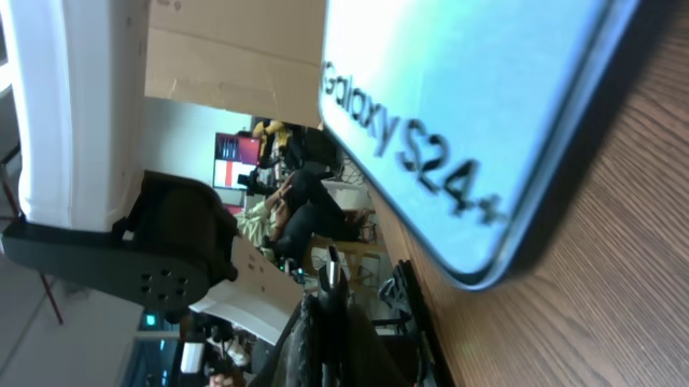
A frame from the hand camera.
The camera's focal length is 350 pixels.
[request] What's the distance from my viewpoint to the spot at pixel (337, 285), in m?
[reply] About 0.088 m
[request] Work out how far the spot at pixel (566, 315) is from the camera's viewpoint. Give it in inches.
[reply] About 11.8 in
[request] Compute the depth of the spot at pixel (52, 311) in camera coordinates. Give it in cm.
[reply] About 331.4 cm
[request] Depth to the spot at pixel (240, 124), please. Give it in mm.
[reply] About 3571 mm
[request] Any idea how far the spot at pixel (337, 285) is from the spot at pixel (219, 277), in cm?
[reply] About 20.8 cm
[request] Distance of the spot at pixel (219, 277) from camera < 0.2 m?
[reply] Nope
